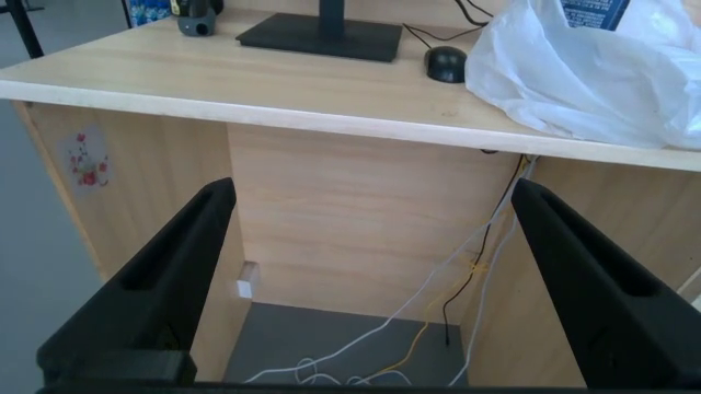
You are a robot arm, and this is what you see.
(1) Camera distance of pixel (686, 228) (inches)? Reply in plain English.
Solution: The camera is separated from pixel (686, 228) by 17.3 in.
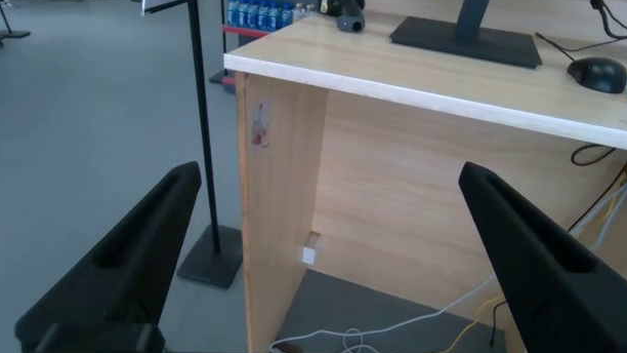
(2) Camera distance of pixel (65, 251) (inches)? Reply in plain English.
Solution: The camera is separated from pixel (65, 251) by 52.4 in.
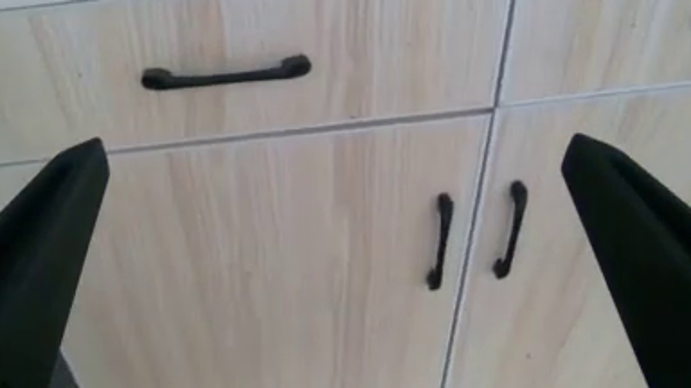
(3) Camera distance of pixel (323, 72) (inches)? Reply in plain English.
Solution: The camera is separated from pixel (323, 72) by 18.3 in.
